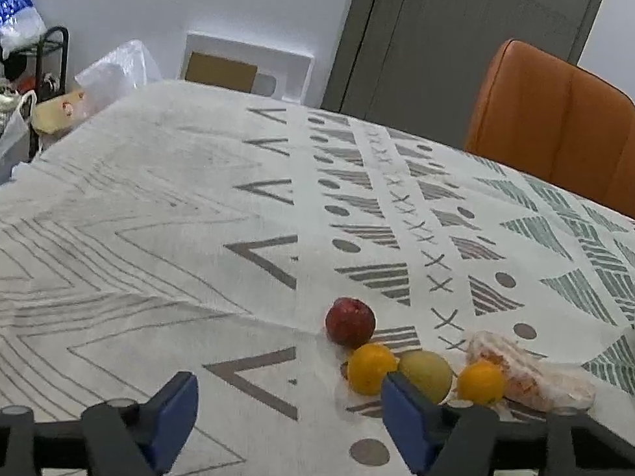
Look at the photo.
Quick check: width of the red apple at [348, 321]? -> I'd put it at 1.0 inches.
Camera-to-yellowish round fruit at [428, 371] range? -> It's about 8.5 inches away.
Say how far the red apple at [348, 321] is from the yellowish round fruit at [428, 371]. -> ~1.9 inches
